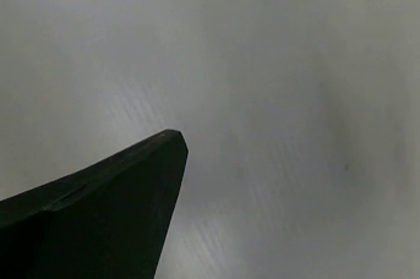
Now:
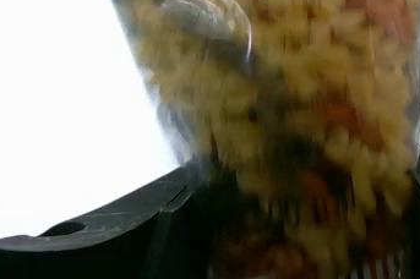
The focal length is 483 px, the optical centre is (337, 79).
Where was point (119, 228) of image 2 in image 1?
on the gripper
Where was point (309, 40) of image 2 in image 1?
out of view
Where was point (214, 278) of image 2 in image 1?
on the gripper
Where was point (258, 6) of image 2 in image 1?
out of view
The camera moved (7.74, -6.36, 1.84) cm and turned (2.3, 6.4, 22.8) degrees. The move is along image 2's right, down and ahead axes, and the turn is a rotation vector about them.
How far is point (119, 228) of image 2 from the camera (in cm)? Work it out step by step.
Same point in image 1: it moves with the camera, so can't triangulate
Depth by eye: about 7.5 cm
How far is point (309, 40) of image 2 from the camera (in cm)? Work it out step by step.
Same point in image 1: out of view, so can't triangulate
Depth by eye: about 8.3 cm
